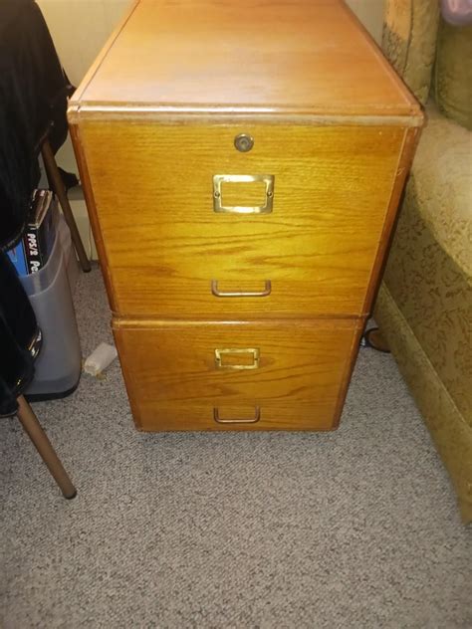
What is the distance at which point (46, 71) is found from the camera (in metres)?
0.98

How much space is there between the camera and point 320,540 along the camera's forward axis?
854 mm

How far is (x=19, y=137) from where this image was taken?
2.64 ft

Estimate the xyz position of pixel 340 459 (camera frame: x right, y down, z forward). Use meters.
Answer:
(0.20, 0.28, 0.97)

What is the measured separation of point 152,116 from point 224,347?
1.25ft

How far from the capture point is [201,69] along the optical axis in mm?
634

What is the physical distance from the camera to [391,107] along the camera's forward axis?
562mm

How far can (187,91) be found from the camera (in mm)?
582

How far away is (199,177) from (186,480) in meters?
0.59

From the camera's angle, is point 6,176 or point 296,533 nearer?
point 6,176

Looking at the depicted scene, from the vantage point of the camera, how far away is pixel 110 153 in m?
0.59

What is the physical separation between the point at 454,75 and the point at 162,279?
65cm

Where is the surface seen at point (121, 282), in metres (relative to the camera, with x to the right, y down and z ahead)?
(-0.16, -0.05, 0.71)

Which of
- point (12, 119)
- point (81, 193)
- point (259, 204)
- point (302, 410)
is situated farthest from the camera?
point (81, 193)

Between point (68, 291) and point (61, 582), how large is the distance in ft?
1.76

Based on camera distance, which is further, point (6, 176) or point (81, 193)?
point (81, 193)

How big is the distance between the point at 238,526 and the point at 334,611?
199 millimetres

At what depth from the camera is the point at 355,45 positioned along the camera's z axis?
2.32 ft

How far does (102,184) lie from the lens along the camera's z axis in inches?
24.2

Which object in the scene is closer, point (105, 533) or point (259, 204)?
point (259, 204)

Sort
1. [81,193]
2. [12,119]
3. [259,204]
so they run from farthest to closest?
[81,193] > [12,119] > [259,204]

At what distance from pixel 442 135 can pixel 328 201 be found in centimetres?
39

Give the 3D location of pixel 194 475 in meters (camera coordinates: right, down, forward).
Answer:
(-0.08, 0.31, 0.94)
